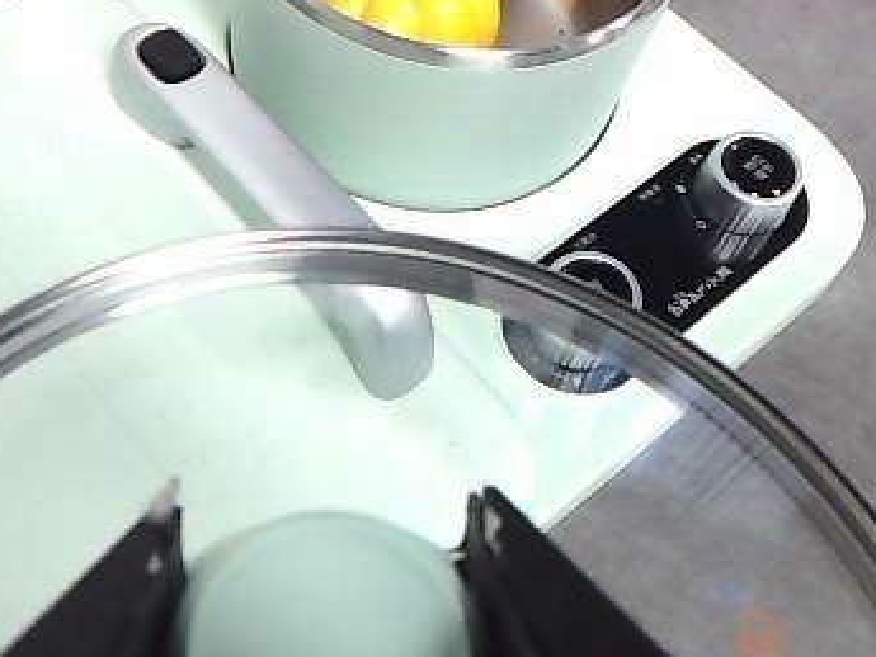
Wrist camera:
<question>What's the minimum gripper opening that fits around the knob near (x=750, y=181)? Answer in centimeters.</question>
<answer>roughly 3.4 cm</answer>
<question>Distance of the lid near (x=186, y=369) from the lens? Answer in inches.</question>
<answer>The lid near (x=186, y=369) sits about 13.3 in away.</answer>
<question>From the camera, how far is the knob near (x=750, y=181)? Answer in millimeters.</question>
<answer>It's 408 mm away.</answer>
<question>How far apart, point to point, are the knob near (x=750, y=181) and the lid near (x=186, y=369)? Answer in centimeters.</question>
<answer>approx 21.1 cm</answer>
